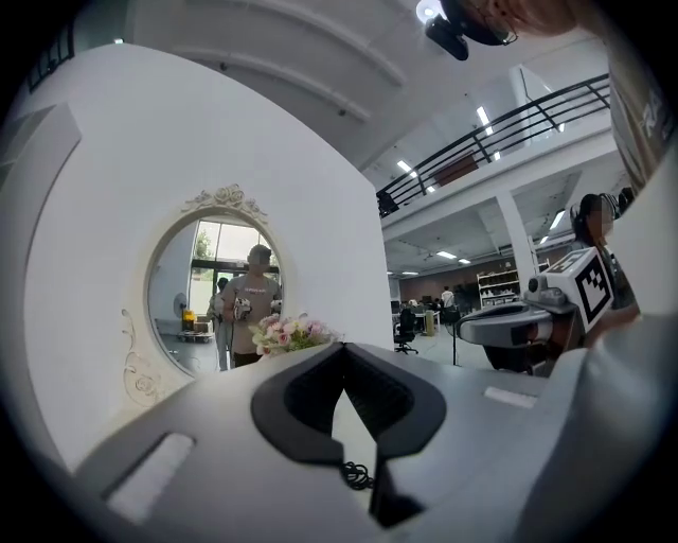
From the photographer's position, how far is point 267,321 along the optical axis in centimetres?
47.9

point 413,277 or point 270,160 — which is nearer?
point 270,160

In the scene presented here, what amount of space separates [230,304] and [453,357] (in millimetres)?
3593

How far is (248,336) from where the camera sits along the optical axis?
45.0 cm

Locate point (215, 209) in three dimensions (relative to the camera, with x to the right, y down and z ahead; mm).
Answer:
(-422, -196, 430)

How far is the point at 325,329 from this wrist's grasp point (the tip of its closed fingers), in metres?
0.385

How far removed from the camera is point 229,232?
0.481m

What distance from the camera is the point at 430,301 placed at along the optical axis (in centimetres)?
543.0

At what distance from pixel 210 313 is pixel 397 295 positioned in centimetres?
579.1

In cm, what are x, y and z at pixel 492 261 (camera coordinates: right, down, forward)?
(581.9, -27.9, 490.4)

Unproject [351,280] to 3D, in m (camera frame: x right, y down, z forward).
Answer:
(0.040, 0.057, 0.762)

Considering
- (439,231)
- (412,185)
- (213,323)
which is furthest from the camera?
(439,231)

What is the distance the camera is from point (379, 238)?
3.337ft

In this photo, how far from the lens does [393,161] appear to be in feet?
13.786

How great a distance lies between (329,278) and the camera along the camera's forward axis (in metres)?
0.678

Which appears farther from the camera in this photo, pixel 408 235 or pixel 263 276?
pixel 408 235

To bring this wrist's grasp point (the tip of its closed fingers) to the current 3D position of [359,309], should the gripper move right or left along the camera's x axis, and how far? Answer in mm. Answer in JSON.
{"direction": "right", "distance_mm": 74}

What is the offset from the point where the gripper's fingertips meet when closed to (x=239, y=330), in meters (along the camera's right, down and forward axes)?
(-0.339, 0.146, 0.334)

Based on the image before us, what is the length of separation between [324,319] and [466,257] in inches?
274.38

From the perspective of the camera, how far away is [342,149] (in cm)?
391.0

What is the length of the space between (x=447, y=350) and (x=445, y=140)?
18.042 ft

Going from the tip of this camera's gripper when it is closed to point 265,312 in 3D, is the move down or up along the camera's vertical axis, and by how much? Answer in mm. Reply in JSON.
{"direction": "down", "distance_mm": 94}

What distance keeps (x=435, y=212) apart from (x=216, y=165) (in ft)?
9.377

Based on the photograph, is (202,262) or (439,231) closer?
(202,262)

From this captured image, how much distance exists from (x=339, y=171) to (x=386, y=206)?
120.33 inches

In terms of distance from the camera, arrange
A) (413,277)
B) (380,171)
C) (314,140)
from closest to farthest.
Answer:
1. (314,140)
2. (380,171)
3. (413,277)

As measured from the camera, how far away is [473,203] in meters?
1.827
